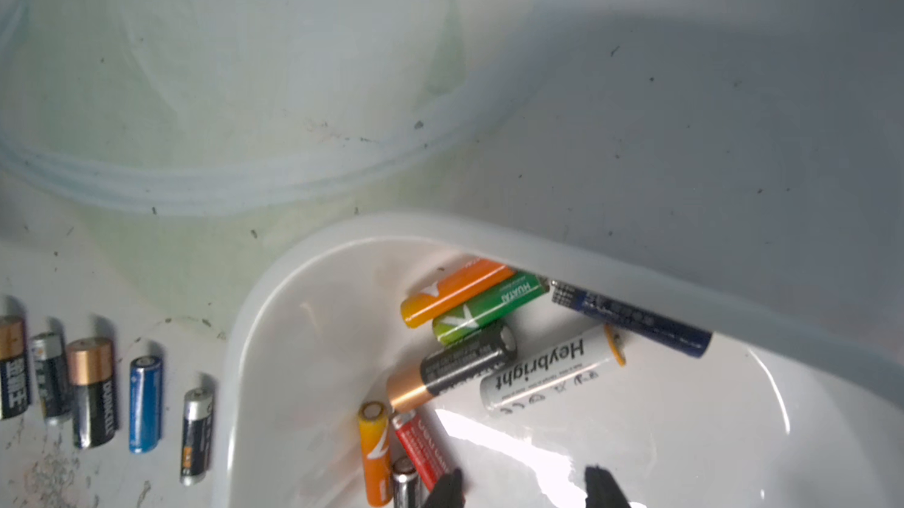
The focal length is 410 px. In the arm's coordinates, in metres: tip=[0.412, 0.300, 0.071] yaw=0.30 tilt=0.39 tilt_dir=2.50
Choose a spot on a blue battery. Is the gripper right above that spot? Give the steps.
Blue battery: at (595, 305)
Going straight down, the gripper lands at: (544, 387)
Error right in the picture: about 0.016 m
Error up in the picture: about 0.029 m
Picture right, in the arm's axes = (cos(yaw), sin(yaw)) = (cos(0.30), sin(0.30)) = (0.955, 0.296)
Picture up, in the arm's axes = (-sin(yaw), cos(yaw)) = (-0.296, 0.955)
Move = error right * picture right + error up * picture up = 0.016 * (0.955, 0.296) + 0.029 * (-0.296, 0.955) = (0.007, 0.032) m
New position = tip + move = (0.412, 0.300) + (0.007, 0.032) = (0.419, 0.332) m
Length of the move = sqrt(0.007^2 + 0.032^2) = 0.033 m
Lined up (within 0.02 m)? 0.033 >= 0.02, so no
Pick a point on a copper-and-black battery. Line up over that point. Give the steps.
Copper-and-black battery: at (92, 351)
Going straight down, the gripper lands at: (544, 387)
Error right in the picture: about -0.213 m
Error up in the picture: about -0.008 m, after correcting for the viewing angle (in raw pixels, the point is above the landing spot)
Picture right, in the arm's axes = (cos(yaw), sin(yaw)) = (cos(0.30), sin(0.30)) = (0.955, 0.296)
Picture up, in the arm's axes = (-sin(yaw), cos(yaw)) = (-0.296, 0.955)
Move = error right * picture right + error up * picture up = -0.213 * (0.955, 0.296) + (-0.008) * (-0.296, 0.955) = (-0.201, -0.071) m
New position = tip + move = (0.412, 0.300) + (-0.201, -0.071) = (0.211, 0.229) m
Length of the move = sqrt((-0.201)^2 + (-0.071)^2) = 0.213 m
Already lined up (within 0.02 m)? 0.213 >= 0.02, so no
